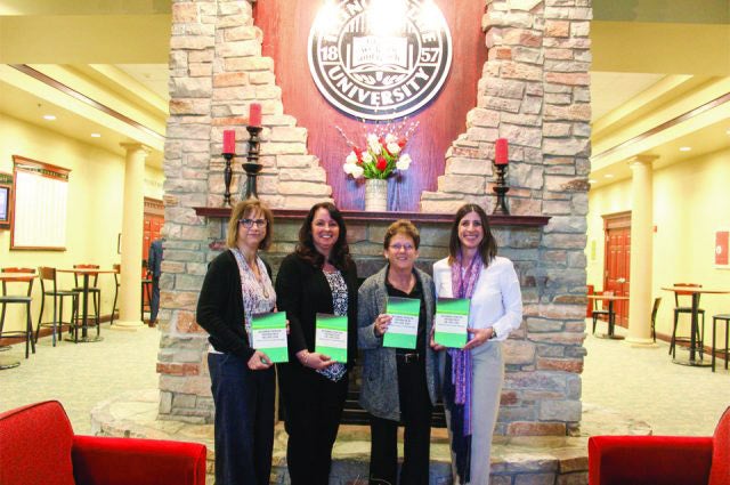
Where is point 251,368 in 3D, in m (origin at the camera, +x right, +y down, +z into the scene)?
(-0.47, 0.52, 2.23)

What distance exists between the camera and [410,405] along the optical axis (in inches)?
92.3

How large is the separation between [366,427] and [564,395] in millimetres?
1241

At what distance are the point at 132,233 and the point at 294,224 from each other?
609cm

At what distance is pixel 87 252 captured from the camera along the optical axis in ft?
29.2

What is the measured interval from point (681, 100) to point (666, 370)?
361 centimetres

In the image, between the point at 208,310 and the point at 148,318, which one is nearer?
the point at 208,310

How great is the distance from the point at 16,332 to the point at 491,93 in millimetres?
6170

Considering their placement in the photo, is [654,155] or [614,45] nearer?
[614,45]

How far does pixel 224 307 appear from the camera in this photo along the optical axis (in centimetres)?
227

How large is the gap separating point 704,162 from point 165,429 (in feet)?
27.3

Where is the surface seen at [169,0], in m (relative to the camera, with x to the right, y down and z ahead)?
(-1.63, -2.02, 4.47)

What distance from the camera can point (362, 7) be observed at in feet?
11.8

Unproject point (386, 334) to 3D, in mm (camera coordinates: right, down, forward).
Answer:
(90, 394, 2283)

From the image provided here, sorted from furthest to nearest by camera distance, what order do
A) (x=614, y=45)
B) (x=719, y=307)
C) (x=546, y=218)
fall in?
(x=719, y=307) → (x=614, y=45) → (x=546, y=218)

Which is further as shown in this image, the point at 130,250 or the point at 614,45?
the point at 130,250

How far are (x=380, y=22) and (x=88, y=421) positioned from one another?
3.57 meters

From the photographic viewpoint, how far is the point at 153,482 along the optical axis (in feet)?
6.29

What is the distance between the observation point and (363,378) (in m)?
2.43

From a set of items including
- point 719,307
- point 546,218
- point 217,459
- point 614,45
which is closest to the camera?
point 217,459

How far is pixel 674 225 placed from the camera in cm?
888

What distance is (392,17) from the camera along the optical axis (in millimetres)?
3586

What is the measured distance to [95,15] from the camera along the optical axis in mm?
4520
